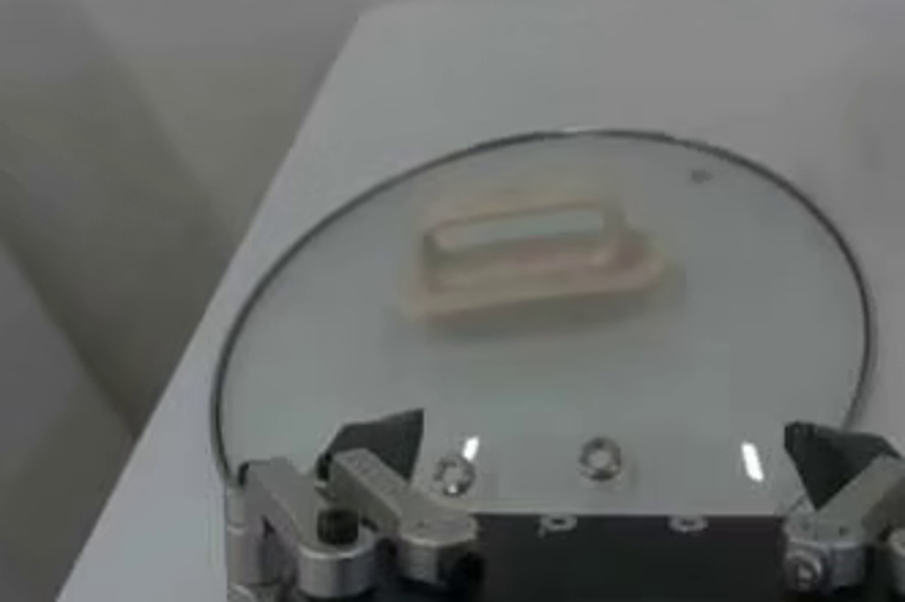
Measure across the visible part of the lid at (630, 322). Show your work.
Actual span ≈ 28.2 cm
Edges: (236, 322), (870, 322)
Apparent span = 870 - 236 = 634 px
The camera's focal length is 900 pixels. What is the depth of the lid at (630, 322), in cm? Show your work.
Depth = focal length * actual span / apparent span = 900 * 28.2 / 634 = 40.0 cm
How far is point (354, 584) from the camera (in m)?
0.145
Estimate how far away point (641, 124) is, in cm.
51.5
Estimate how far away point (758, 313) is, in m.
0.379
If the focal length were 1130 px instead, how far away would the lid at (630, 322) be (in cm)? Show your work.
Depth = focal length * actual span / apparent span = 1130 * 28.2 / 634 = 50.3 cm
